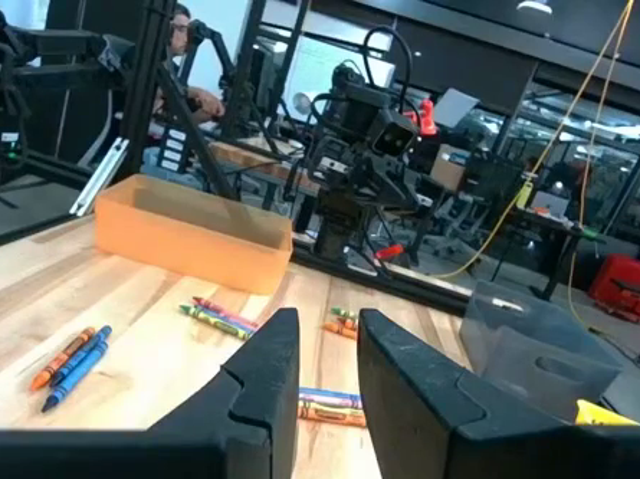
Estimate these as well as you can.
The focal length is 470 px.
### Suppose the image is rotated 180 degrees. Which of the red crayon at pixel column 202, row 302 or the blue crayon at pixel column 61, row 390 would end up nearer the top edge?
a) the red crayon
b) the blue crayon
b

### Which direction, right or left, would you tug the blue crayon at pixel column 61, row 390 to get it farther from the middle of the image?
a) left
b) right
a

### If the picture were gradually cropped from its right side, which of the red crayon at pixel column 202, row 302 or the blue crayon at pixel column 61, row 390 would survive longer?
a) the red crayon
b) the blue crayon
b

### In a depth visualization where nearer surfaces are drawn brighter, which would appear darker, the blue crayon at pixel column 61, row 390 or the red crayon at pixel column 202, row 302?
a) the blue crayon
b) the red crayon
b

### Would it be a mistake to say the red crayon at pixel column 202, row 302 is farther from the camera than the blue crayon at pixel column 61, row 390?
a) yes
b) no
b

### To set a cup down as far from the red crayon at pixel column 202, row 302 as possible, which side of the image should it go on, left or right?
a) left
b) right
b

